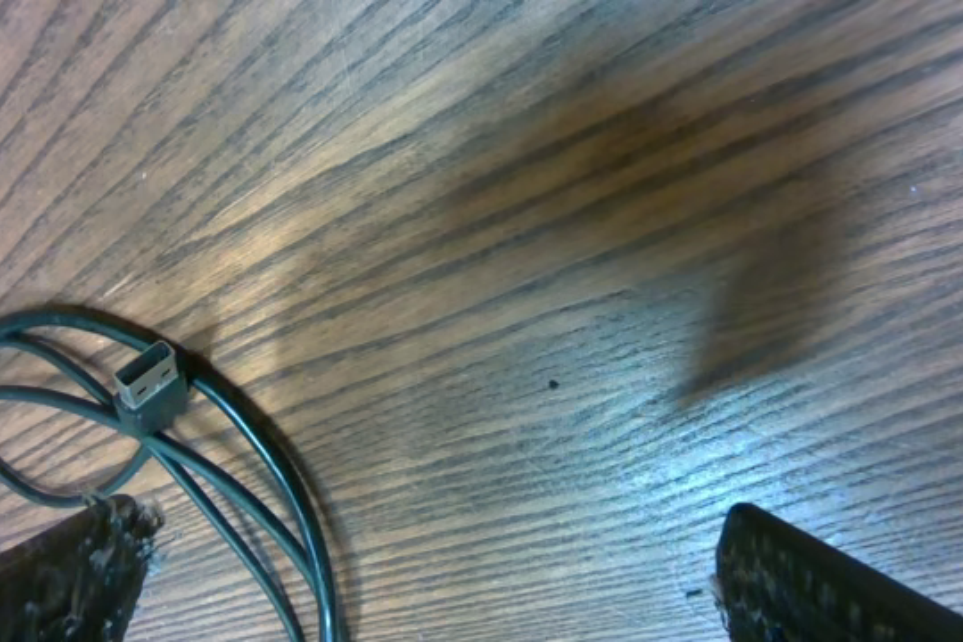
Query: From the tips of the fingers, how far forward along the approach axis is the silver-tipped plug seen at (x=143, y=378)? [m] A rough figure will do. Number only.
Result: 0.05
Query: Which way must you shift to be aligned with the silver-tipped plug seen at (x=143, y=378): left or right?
Result: left
